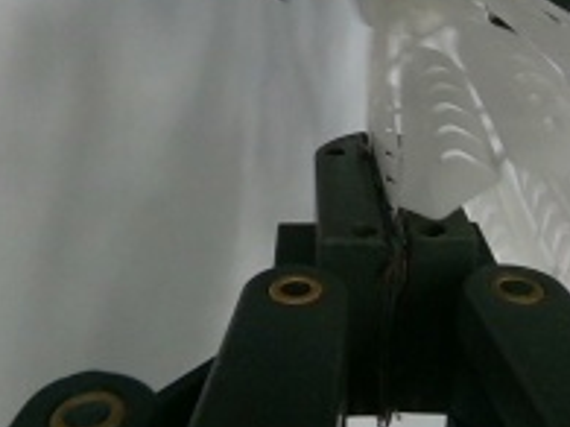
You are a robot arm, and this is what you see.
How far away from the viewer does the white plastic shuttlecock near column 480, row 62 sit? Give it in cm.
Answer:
8.8 centimeters
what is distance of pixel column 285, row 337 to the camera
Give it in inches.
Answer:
2.7 inches
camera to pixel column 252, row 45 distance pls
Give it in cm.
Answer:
19.6 centimeters
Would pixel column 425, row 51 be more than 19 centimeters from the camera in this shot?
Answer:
no
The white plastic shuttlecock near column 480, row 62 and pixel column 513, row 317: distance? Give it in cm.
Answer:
3.7 centimeters
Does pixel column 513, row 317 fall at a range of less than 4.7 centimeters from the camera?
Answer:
no
